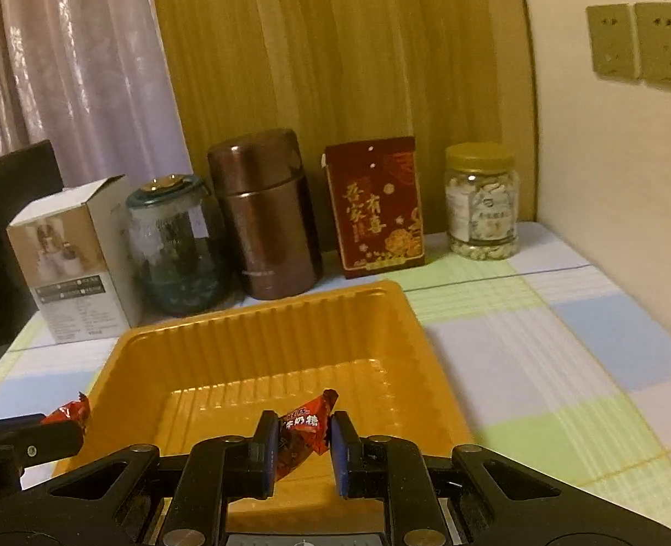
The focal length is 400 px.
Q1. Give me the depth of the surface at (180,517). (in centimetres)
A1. ~5.6 centimetres

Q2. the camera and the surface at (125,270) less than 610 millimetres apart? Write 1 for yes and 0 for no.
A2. 1

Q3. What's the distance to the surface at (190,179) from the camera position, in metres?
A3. ~0.478 metres

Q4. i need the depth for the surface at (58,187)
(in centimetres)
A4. ~79.6 centimetres

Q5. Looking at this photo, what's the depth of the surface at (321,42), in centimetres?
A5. ~47.6 centimetres

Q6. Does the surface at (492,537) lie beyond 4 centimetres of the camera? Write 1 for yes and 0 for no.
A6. 1

